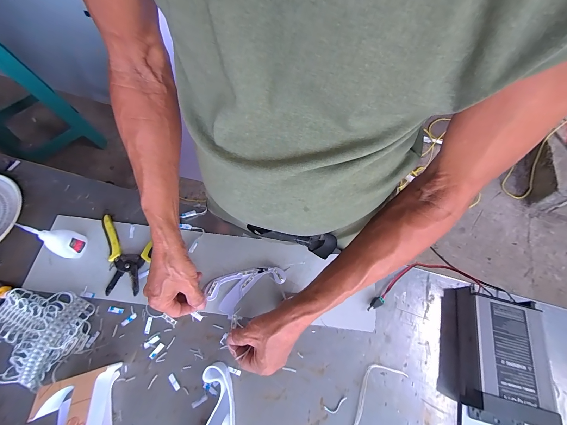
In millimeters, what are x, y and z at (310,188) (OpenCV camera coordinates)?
(28, -26, 266)

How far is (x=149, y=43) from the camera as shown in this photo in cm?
30.0

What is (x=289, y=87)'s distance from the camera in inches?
8.14

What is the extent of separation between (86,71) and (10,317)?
170.6cm

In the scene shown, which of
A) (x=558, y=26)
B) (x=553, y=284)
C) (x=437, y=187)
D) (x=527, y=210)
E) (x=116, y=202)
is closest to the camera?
(x=558, y=26)

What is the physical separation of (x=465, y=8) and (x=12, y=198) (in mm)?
717

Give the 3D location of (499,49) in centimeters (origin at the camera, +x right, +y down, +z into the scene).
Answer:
(12.5, -9.5, 14.8)

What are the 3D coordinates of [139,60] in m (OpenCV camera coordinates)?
(-0.176, -0.185, 0.310)

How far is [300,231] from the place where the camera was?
30.7 centimetres

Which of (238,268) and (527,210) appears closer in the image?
(238,268)

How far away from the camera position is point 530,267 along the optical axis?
4.257 feet

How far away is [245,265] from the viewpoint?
470 mm

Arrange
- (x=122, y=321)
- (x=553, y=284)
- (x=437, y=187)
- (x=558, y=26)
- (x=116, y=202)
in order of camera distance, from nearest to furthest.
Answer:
(x=558, y=26) → (x=437, y=187) → (x=122, y=321) → (x=116, y=202) → (x=553, y=284)

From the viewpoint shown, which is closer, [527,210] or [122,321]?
[122,321]

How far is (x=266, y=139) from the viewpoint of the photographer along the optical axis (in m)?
0.26

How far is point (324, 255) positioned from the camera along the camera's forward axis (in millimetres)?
394

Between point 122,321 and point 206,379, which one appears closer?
point 206,379

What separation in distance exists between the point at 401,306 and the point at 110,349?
1.623 feet

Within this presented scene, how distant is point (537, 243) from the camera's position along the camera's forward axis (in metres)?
1.34

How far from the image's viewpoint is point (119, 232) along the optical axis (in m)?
0.48

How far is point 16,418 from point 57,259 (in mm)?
232

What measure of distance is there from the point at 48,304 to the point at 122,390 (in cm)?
18.2

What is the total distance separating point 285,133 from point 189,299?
288 mm
